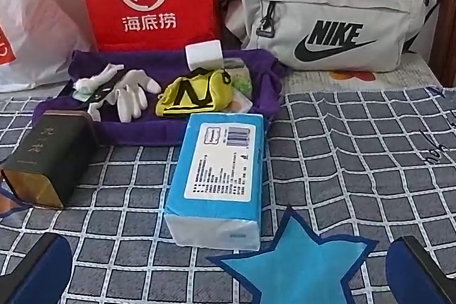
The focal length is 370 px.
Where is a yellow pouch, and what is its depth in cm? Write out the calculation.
Position in the image: (200, 91)
Endpoints: (159, 96), (232, 88)
Apparent span = sqrt((232 - 159)**2 + (96 - 88)**2) = 73 px
Physical span ~ 10.8 cm
Depth = focal length * physical span / apparent span = 370 * 10.8 / 73 = 54.7 cm
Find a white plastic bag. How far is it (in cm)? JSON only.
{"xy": [19, 42], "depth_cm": 54.0}
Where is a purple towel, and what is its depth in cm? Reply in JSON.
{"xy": [153, 129], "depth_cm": 47.5}
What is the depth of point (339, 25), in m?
0.57
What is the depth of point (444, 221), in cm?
36.5
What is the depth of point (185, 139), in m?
0.42
